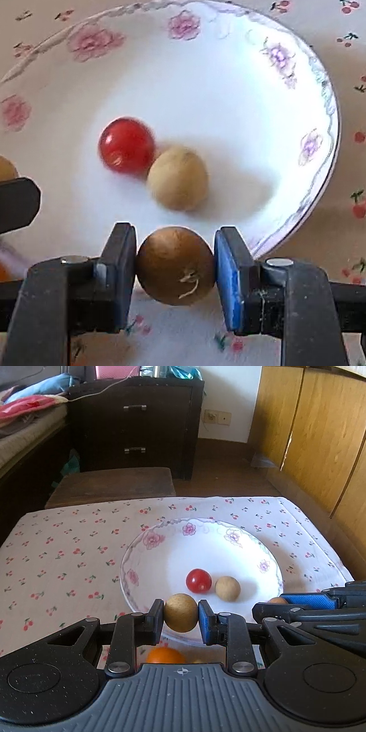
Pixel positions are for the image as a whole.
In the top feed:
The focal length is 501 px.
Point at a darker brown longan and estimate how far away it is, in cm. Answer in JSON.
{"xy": [175, 264], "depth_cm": 12.7}
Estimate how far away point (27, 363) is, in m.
0.06
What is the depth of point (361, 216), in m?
0.21
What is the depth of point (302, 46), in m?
0.24
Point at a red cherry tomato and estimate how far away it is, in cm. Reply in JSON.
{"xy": [126, 143], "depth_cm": 23.4}
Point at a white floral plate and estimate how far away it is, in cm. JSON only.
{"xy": [235, 45], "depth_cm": 27.6}
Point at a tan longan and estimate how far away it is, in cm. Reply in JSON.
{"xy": [178, 177], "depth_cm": 21.5}
